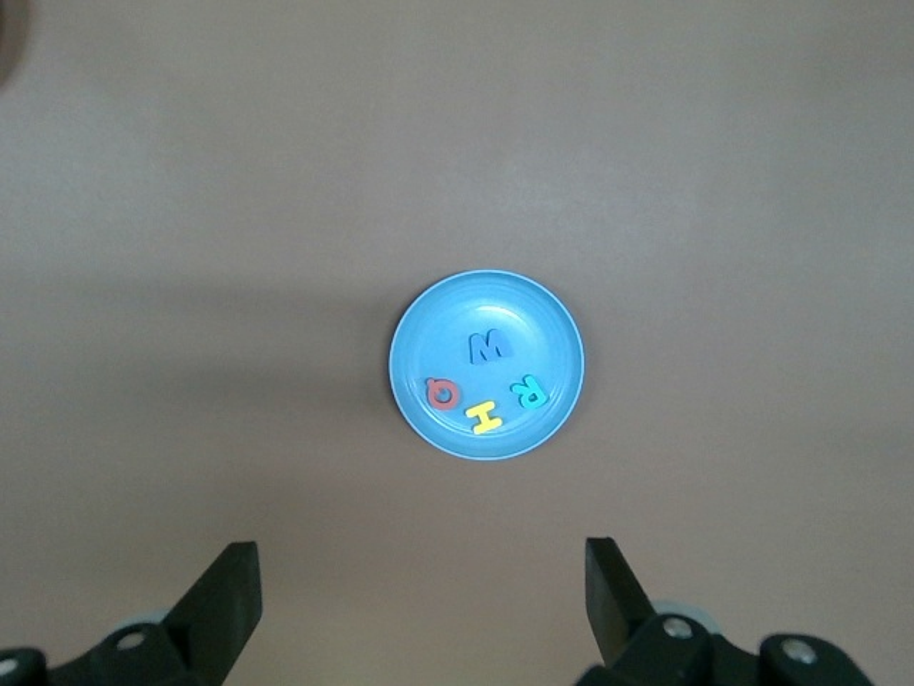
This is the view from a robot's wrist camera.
How far would my fingertips travel in a straight line to get to the blue plate at (430, 336)? Tell me briefly.
approx 41.2 centimetres
